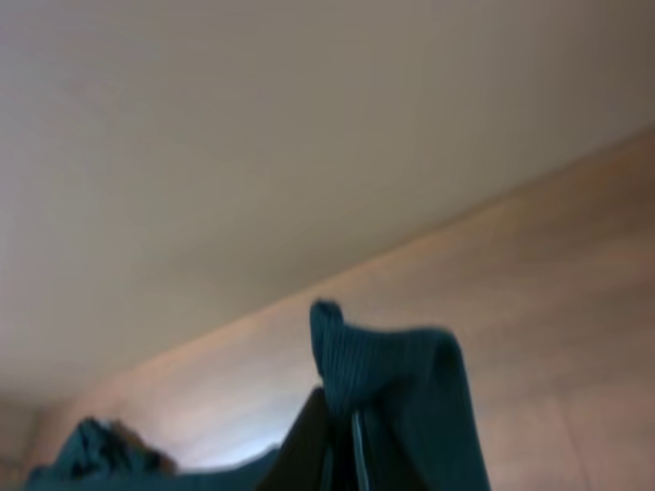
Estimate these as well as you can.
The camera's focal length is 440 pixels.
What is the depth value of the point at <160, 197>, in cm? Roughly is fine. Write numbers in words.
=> Fifty-eight centimetres.
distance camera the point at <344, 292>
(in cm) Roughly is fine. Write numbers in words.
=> Seventy-one centimetres.
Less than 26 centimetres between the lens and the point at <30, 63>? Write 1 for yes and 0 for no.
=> 0
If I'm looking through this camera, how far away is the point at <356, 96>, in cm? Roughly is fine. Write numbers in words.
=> Forty-nine centimetres.
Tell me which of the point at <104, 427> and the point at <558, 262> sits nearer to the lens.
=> The point at <558, 262>.
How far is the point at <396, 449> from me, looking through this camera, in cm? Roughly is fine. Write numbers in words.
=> Six centimetres.
